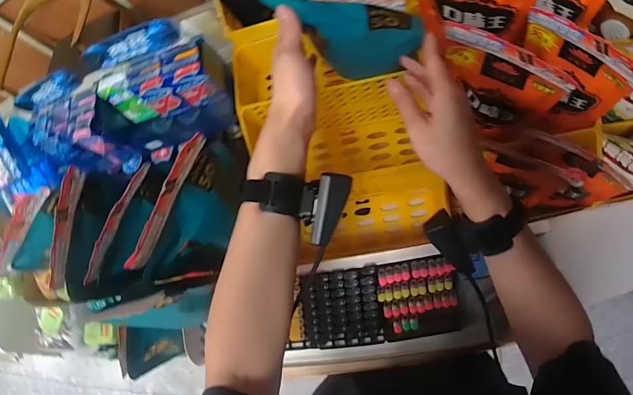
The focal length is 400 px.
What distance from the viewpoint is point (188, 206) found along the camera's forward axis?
426mm

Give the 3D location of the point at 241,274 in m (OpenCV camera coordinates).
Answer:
(-0.065, 0.068, 0.346)

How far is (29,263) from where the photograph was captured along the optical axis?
0.489 metres

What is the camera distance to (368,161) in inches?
24.94

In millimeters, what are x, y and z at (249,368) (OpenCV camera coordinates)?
(-56, 151, 329)

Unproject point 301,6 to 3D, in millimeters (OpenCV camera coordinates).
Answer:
(-12, -193, 373)

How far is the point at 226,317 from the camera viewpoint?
0.338 m

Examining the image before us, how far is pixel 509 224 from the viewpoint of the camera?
339mm

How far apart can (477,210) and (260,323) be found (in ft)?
0.721

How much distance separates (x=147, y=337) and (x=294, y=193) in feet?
1.413

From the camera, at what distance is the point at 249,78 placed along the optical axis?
0.538m

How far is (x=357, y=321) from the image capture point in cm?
54.2

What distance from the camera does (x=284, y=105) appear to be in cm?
35.7

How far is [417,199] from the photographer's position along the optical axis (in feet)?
2.215

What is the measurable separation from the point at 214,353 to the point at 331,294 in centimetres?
25.3
